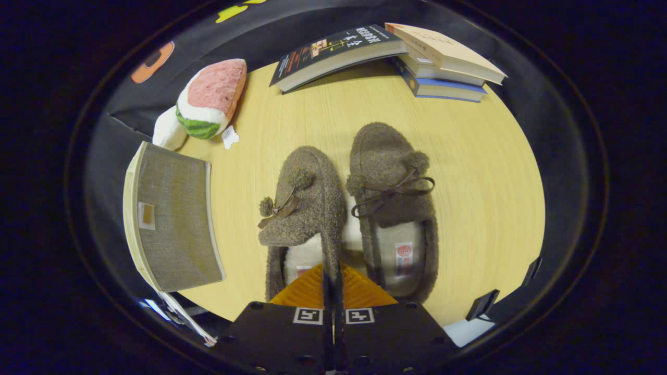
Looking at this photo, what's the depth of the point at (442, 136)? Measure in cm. 21.4 centimetres
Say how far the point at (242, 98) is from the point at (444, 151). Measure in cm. 47.0 centimetres
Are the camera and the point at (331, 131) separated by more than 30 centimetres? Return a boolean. false
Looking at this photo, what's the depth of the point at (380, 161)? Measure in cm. 17.3 centimetres
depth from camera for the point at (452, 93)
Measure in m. 0.202 metres
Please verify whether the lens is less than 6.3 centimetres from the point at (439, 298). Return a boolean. false
